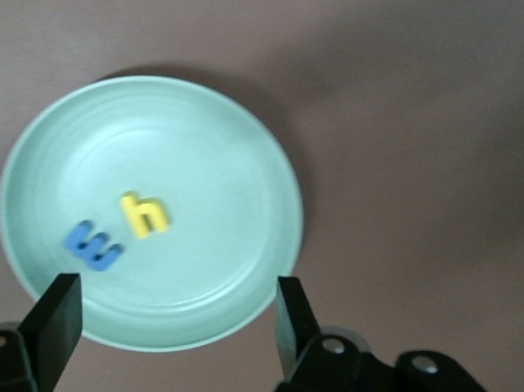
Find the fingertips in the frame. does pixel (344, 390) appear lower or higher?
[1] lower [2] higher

1

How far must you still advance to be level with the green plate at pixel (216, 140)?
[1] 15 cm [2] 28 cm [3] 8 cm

1

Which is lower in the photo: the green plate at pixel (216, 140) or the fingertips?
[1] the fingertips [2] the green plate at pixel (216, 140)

1

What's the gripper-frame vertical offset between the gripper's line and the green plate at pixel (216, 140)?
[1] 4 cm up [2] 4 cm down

1

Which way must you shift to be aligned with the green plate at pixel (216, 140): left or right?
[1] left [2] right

2

